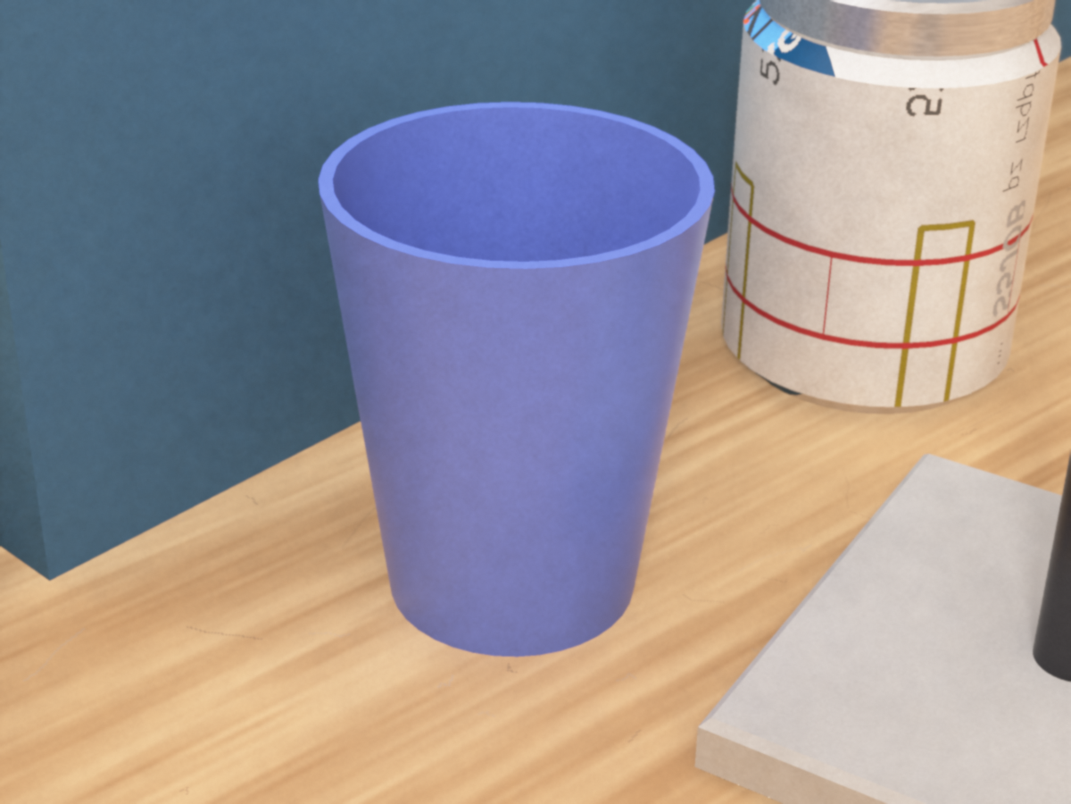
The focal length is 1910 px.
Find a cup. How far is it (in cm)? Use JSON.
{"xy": [514, 355], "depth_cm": 38.6}
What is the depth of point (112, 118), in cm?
42.4
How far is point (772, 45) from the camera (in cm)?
49.6
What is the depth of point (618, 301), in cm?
38.5
